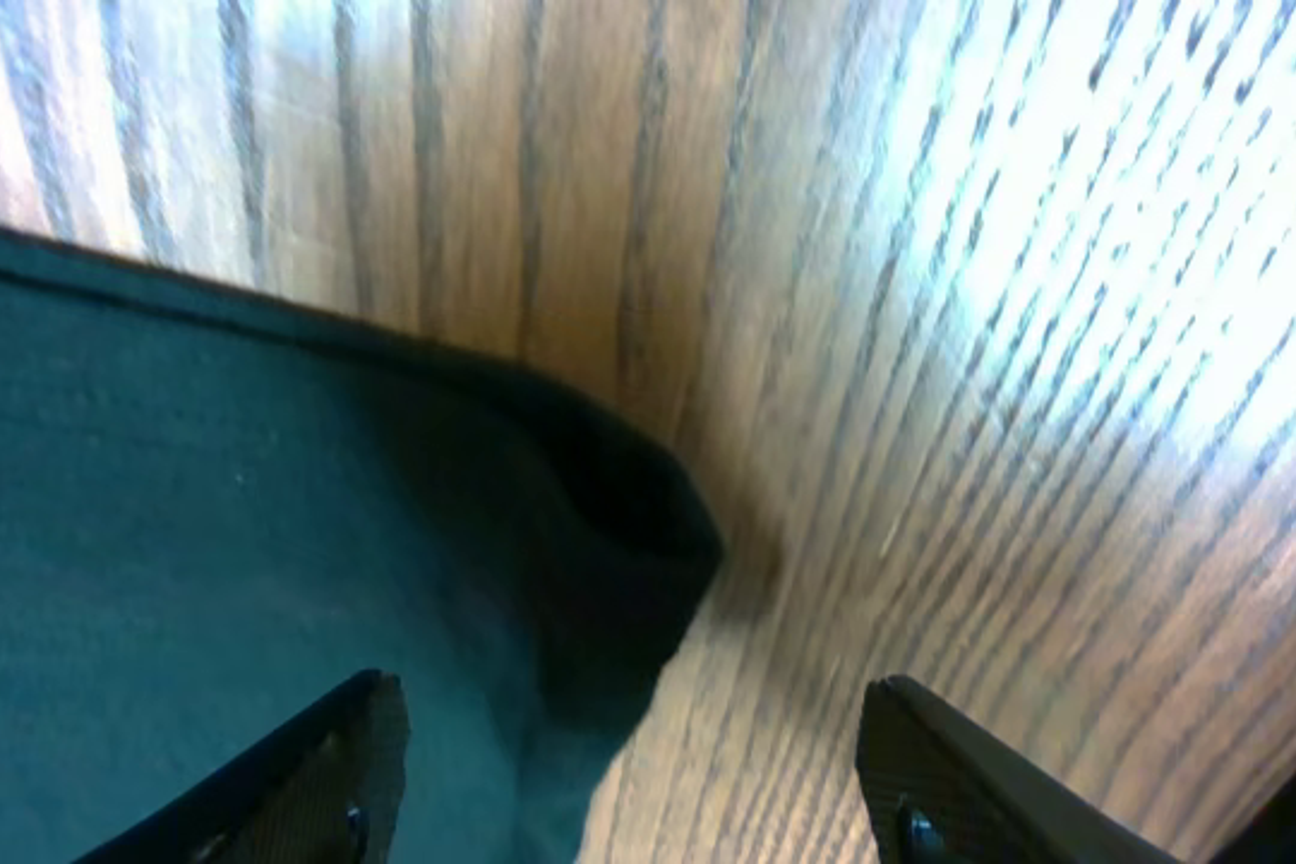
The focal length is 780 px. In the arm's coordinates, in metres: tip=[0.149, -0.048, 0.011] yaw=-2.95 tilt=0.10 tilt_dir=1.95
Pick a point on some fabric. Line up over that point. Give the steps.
Fabric: pixel (231, 500)
Spot straight below the gripper: (628, 593)
Offset right in the picture ~ -0.054 m
Offset up in the picture ~ 0.017 m
Picture right, in the arm's axes = (cos(yaw), sin(yaw)) = (cos(-2.95), sin(-2.95)) = (-0.982, -0.190)
Picture up, in the arm's axes = (-sin(yaw), cos(yaw)) = (0.190, -0.982)
Move = offset right * picture right + offset up * picture up = -0.054 * (-0.982, -0.190) + 0.017 * (0.190, -0.982) = (0.056, -0.006) m
Target = tip + move = (0.149, -0.048) + (0.056, -0.006) = (0.205, -0.054) m
Length of the move = sqrt(0.056**2 + (-0.006)**2) = 0.056 m
Lined up to begin with (within 0.02 m)? 0.056 >= 0.02, so no
